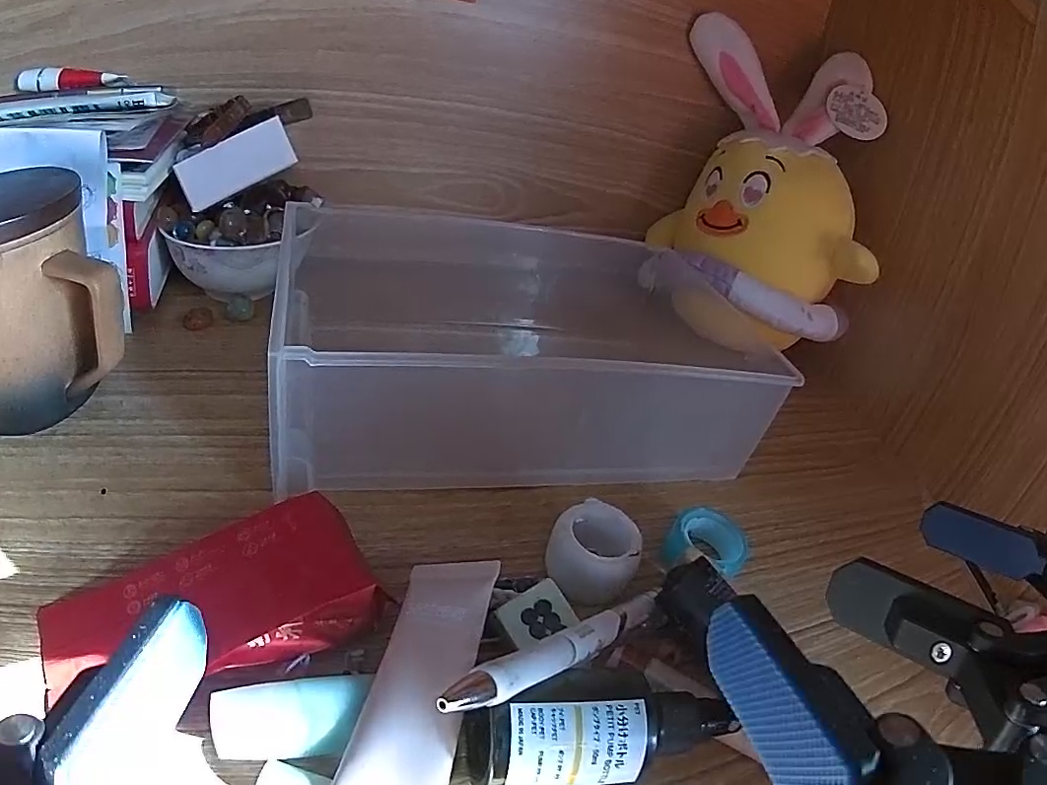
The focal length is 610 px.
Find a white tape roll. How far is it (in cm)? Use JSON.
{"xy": [596, 545], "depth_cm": 24.8}
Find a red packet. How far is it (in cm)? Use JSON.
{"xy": [279, 585], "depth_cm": 19.4}
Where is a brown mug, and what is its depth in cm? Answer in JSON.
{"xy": [27, 318], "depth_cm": 21.5}
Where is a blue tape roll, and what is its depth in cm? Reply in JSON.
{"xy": [701, 523], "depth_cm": 26.9}
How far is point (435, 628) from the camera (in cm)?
18.7
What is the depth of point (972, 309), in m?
0.306
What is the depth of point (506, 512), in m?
0.277
